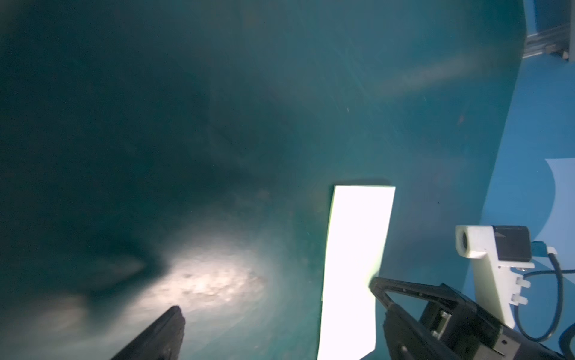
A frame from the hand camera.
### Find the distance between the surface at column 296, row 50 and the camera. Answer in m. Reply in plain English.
The camera is separated from the surface at column 296, row 50 by 0.136 m.

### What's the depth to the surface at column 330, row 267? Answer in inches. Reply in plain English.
Seen from the camera, the surface at column 330, row 267 lies at a depth of 7.7 in.

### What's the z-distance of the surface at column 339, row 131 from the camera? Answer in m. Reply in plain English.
Along the camera's viewing axis, the surface at column 339, row 131 is 0.171 m out.

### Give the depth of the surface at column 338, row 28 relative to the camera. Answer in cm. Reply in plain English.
The z-distance from the camera to the surface at column 338, row 28 is 15.3 cm.

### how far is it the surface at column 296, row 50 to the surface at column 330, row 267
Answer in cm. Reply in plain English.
The surface at column 330, row 267 lies at a distance from the surface at column 296, row 50 of about 17.3 cm.

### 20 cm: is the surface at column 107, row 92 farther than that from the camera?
No.

